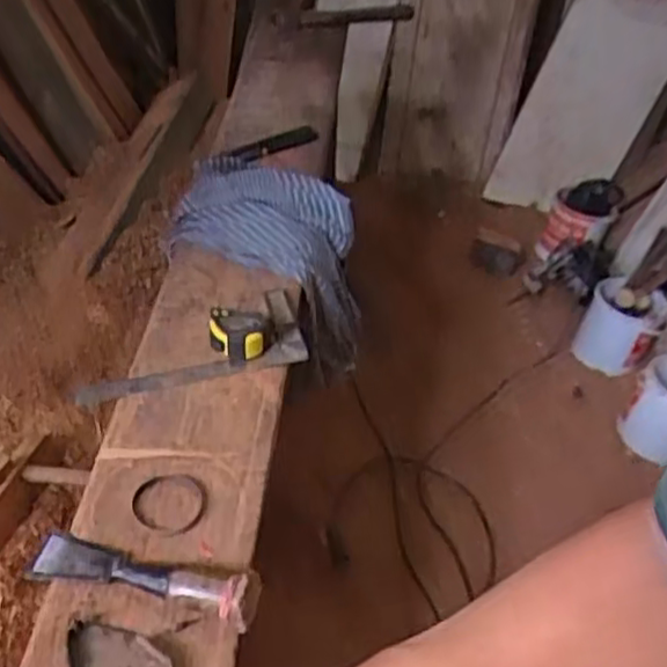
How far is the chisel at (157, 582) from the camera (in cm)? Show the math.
Opposite edges: (41, 549), (257, 605)
True span ≈ 22.4 cm
Span in the image = √((257 - 41)² + (605 - 549)²) = 223 px
Focal length ≈ 790 px
Depth = focal length × true span / span in the image = 790 × 22.4 / 223 = 79.4 cm
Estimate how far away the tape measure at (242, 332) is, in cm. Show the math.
Opposite edges: (208, 331), (275, 331)
True span ≈ 8.7 cm
Span in the image = 275 - 208 = 67 px
Depth = focal length × true span / span in the image = 790 × 8.7 / 67 = 102.6 cm
